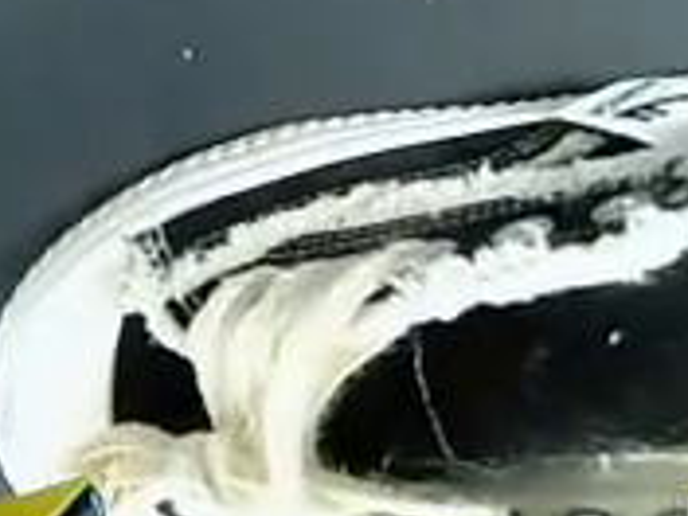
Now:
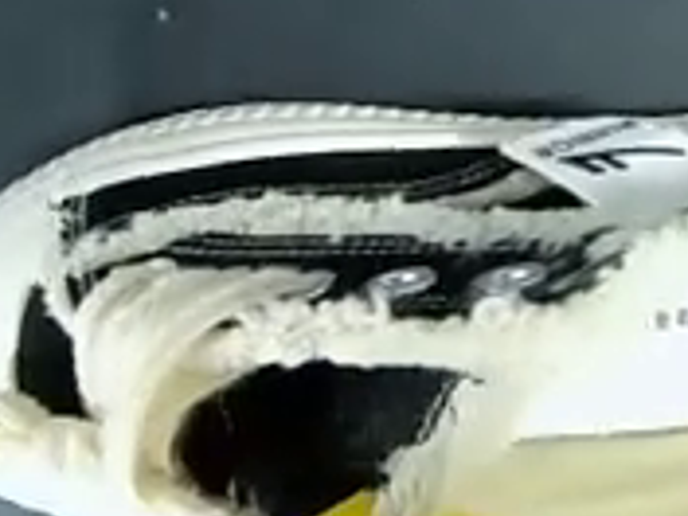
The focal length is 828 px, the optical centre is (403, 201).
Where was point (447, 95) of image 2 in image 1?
[475, 89]
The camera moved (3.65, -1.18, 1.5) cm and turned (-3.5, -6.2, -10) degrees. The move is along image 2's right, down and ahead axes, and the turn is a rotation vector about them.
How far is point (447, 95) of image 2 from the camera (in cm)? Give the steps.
Same point in image 1: (475, 89)
Lens distortion: small
With the camera's turn undone = (475, 89) rotated by (3.5, 6.2, 10) degrees = (591, 57)
Parallax in x = 591 - 447 = 144 px
Pixels from centre = 591 - 403 = 188 px
Depth = (focal length * move right - pixels from centre * move ahead) / parallax = (828 * 3.65 - 188 * 1.5) / 144 = (3022.2 - 282) / 144 = 2740.2 / 144 = 19.0 cm
